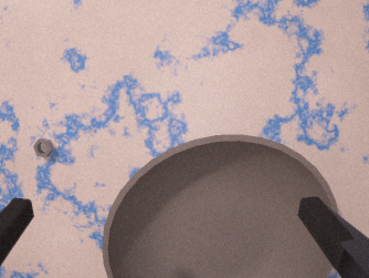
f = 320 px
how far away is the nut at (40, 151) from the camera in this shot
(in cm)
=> Somewhere near 17.2 cm.
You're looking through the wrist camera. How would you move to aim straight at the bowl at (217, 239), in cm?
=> Move 2.9 cm right and 5.5 cm down.
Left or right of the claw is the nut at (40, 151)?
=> Looks like left.
